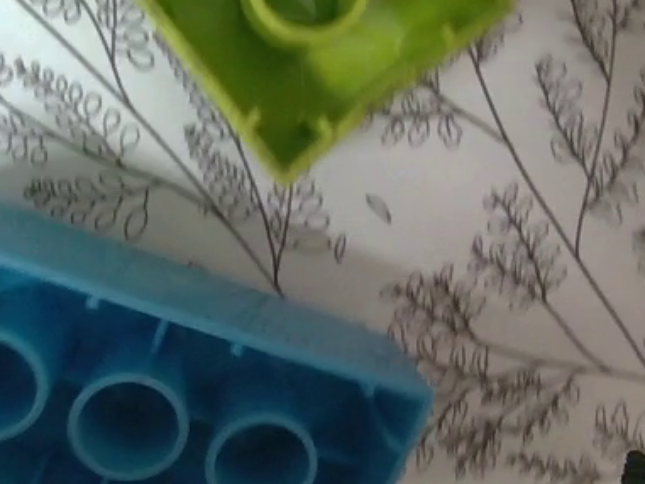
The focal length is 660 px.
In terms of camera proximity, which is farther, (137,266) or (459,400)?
(459,400)

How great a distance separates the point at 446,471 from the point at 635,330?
38mm

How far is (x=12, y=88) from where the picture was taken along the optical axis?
0.085 m

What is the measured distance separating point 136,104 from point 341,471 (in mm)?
56

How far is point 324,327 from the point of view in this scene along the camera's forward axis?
0.293ft

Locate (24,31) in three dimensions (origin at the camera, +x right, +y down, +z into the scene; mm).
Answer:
(-38, -27, 84)

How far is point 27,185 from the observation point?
0.088m

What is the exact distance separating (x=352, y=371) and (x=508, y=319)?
0.037m

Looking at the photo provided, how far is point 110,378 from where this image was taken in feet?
0.240

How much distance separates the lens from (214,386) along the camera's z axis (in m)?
0.086

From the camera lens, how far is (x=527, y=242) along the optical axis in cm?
10.1

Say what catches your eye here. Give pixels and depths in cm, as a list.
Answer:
- blue brick (109,415): 8.0 cm

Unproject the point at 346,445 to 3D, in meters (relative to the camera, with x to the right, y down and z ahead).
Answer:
(0.003, 0.027, 0.088)

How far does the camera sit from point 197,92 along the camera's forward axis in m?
0.088

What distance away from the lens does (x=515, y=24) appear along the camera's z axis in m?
0.093

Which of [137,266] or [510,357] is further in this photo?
[510,357]

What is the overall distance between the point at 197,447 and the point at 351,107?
0.048 metres
